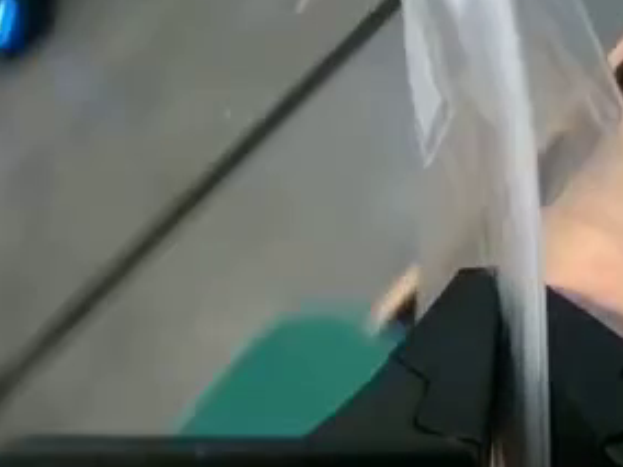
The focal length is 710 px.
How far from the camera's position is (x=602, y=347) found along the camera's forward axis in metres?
0.07

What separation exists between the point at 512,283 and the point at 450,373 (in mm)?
23

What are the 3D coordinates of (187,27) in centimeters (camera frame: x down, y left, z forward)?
(-64.3, 37.7, 224.0)

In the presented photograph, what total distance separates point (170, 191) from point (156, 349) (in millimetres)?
439

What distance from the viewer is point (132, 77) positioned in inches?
87.67

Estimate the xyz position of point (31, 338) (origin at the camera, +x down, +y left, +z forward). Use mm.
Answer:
(249, 662, 1832)

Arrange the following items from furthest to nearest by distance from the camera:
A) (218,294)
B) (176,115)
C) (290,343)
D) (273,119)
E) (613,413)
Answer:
1. (176,115)
2. (273,119)
3. (218,294)
4. (290,343)
5. (613,413)

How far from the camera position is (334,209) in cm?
158.3

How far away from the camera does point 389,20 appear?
1824mm

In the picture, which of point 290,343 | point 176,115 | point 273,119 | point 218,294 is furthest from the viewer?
point 176,115

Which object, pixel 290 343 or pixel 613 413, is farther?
pixel 290 343

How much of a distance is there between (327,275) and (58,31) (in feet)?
5.35

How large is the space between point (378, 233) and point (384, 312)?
102.7 cm

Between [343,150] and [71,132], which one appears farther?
[71,132]

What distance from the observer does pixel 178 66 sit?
2.14 meters

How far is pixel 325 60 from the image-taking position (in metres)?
1.85

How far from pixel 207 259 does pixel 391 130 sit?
1.697 feet

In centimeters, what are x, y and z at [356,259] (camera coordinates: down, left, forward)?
(5.3, -9.8, 148.2)

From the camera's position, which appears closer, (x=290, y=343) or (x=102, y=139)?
(x=290, y=343)

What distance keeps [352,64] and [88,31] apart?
112.3 cm

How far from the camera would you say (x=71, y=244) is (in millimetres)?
1944

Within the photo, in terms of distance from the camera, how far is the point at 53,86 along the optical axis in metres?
2.40

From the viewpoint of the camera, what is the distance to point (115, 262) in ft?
6.00
